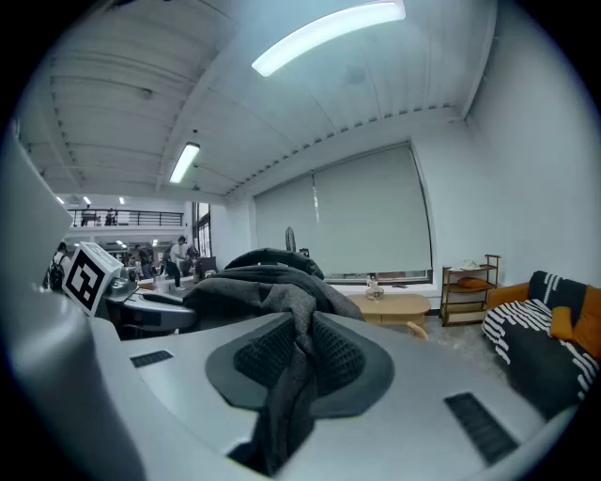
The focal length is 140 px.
<question>Distance from camera: which is greater, the spot at pixel <300, 160> or the spot at pixel <391, 278>?
(1) the spot at pixel <391, 278>
(2) the spot at pixel <300, 160></question>
<answer>2</answer>
<question>Let me know the depth of the spot at pixel <205, 223>.
(1) 15.12 metres
(2) 7.23 metres
(3) 1.65 metres
(4) 3.45 metres</question>
<answer>2</answer>
<question>Which is farther out, the spot at pixel <245, 222> or the spot at pixel <362, 254>?
(1) the spot at pixel <245, 222>
(2) the spot at pixel <362, 254></question>
<answer>1</answer>
<question>I need to know: is the spot at pixel <347, 210> over 5.5 metres from the camera?
(1) No
(2) Yes</question>
<answer>1</answer>
<question>Along the viewing direction, how far away is the spot at pixel <342, 193>?
(1) 3.00 metres
(2) 1.47 metres
(3) 6.14 metres</question>
<answer>1</answer>
<question>In the actual world, the spot at pixel <245, 222> is how far from the spot at pixel <205, 223>?
(1) 1.25 metres
(2) 2.37 metres
(3) 4.50 metres</question>
<answer>3</answer>
<question>How far off is the spot at pixel <391, 278> from the spot at pixel <300, 160>?
(1) 3.33 metres
(2) 5.98 metres</question>
<answer>1</answer>
